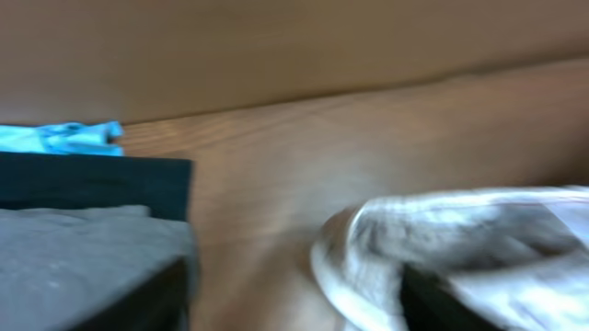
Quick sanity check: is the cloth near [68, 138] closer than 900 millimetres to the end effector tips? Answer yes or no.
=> Yes
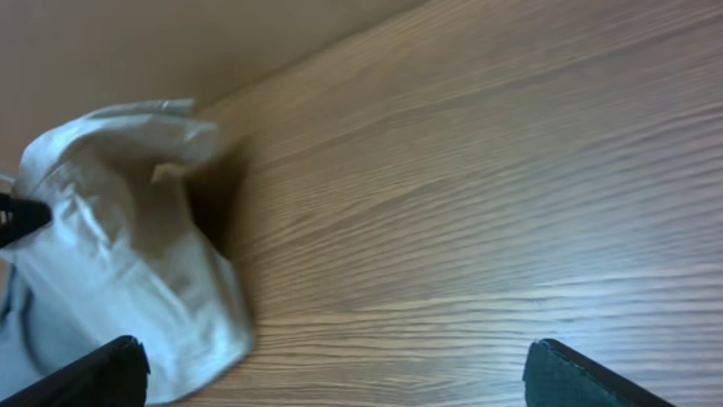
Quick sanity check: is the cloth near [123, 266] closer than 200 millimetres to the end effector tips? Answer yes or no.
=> No
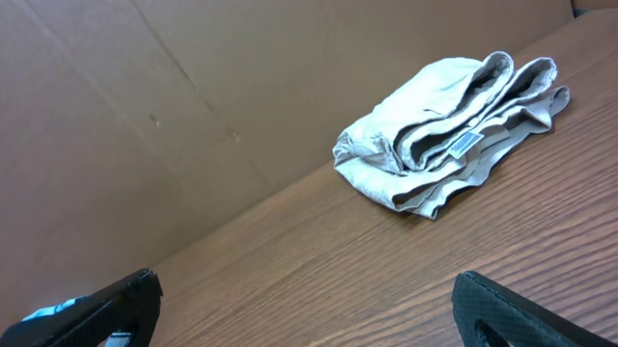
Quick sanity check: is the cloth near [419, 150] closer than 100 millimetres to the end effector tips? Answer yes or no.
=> No
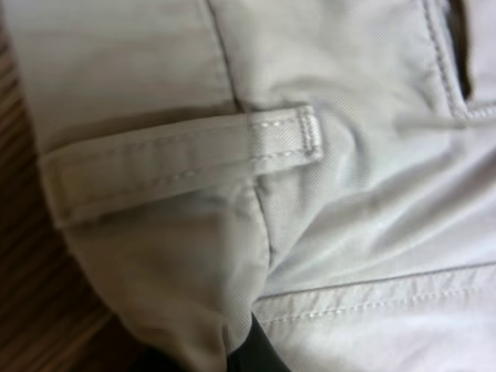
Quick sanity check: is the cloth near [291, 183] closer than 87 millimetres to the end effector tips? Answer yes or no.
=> Yes
